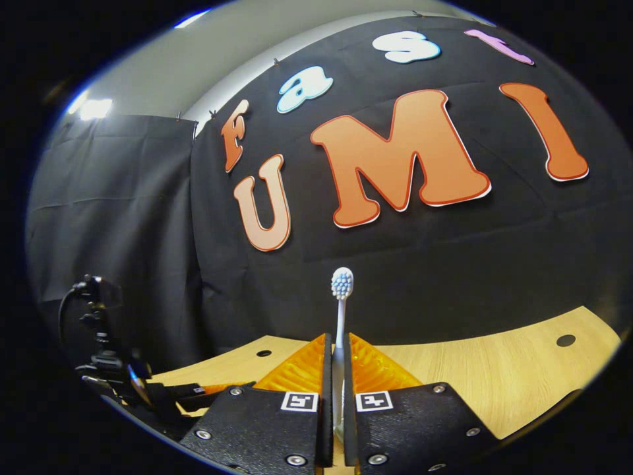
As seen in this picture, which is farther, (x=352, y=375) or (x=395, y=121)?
(x=395, y=121)

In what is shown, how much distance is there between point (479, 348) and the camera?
0.955 feet

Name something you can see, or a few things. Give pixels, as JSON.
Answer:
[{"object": "toothbrush", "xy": [341, 311]}]

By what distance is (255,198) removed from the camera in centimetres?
68.4

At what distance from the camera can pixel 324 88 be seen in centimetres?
48.9

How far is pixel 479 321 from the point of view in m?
0.33

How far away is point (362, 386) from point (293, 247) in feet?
1.77

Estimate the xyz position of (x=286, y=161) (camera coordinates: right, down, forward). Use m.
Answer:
(-0.093, -0.255, 0.589)

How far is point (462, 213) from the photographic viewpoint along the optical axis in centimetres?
34.1

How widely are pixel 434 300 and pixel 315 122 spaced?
0.60 metres

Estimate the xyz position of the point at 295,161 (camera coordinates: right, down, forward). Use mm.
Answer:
(-63, -248, 569)

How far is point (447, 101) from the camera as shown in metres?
0.30

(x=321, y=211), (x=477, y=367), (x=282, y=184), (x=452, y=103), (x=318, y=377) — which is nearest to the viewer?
(x=318, y=377)

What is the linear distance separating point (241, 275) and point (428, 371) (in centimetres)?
69.1

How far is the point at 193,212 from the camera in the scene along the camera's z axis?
826 mm

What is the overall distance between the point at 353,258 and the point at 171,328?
78.7 cm

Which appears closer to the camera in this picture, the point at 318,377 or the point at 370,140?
the point at 318,377

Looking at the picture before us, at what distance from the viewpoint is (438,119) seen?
0.33 meters
